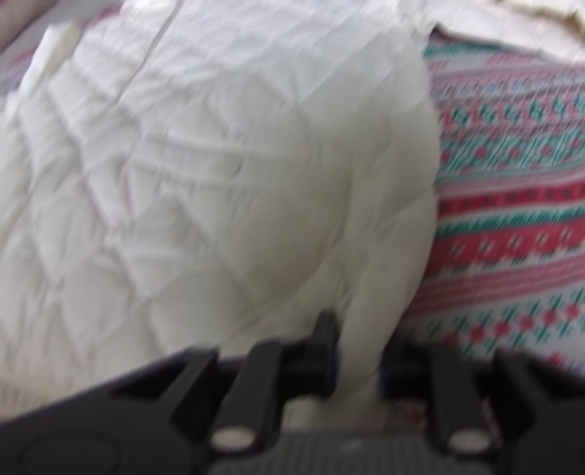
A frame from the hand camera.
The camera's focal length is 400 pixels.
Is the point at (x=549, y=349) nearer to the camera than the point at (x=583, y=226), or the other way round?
Pretty sure it's the point at (x=549, y=349).
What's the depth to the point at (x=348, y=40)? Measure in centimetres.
Close to 26.3 cm.
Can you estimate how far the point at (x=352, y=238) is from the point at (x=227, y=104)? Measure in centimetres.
Looks like 14.4 cm.
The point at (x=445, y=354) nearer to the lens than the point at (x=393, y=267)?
yes
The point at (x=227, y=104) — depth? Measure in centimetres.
The camera is 25.1 cm from the point at (x=227, y=104).
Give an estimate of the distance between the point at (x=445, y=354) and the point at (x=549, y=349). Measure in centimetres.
Straight line: 8.4 cm.
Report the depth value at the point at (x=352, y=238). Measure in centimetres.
Estimated at 15.7 cm.
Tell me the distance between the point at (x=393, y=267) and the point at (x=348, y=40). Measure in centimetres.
20.0 cm
